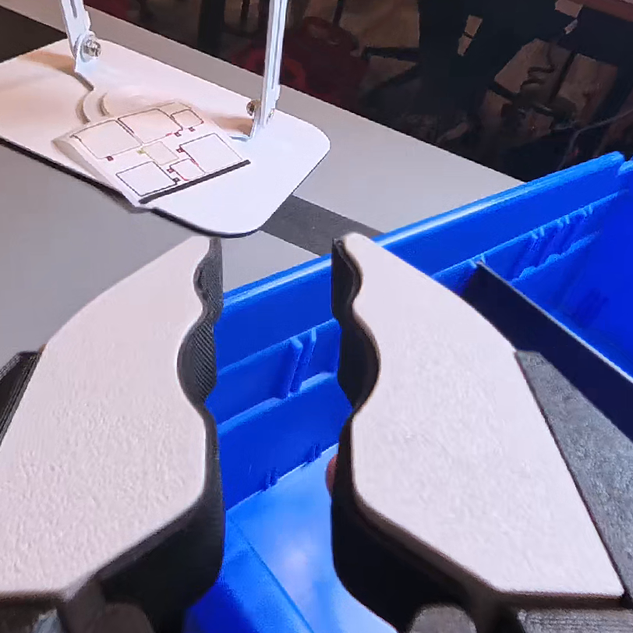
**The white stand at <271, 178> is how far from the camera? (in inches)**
~15.6 inches.

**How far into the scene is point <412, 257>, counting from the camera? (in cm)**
~21.7 centimetres.

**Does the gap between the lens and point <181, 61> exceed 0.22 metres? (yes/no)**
Yes.

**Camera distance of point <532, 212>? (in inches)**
~10.4 inches.

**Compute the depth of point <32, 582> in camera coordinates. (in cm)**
~6.4 centimetres.

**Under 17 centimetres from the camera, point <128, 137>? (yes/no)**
No.

